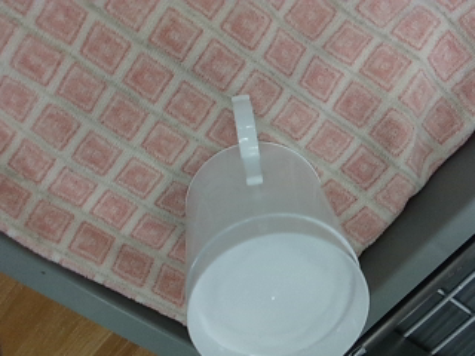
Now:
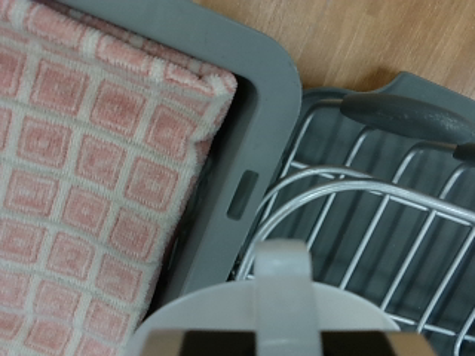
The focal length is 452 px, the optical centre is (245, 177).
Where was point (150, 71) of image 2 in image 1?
out of view
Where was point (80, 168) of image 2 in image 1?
out of view
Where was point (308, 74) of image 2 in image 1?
out of view
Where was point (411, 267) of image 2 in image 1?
out of view
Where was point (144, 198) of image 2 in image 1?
out of view
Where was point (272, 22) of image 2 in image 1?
out of view
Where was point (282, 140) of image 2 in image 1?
out of view
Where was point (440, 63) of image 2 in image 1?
out of view
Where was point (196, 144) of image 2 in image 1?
out of view
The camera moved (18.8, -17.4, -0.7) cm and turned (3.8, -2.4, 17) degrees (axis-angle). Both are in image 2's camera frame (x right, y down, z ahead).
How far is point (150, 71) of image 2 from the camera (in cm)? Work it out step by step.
In image 1: out of view, so can't triangulate
Depth ≈ 15.2 cm
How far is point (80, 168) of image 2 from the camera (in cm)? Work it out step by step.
In image 1: out of view, so can't triangulate
Depth ≈ 18.2 cm
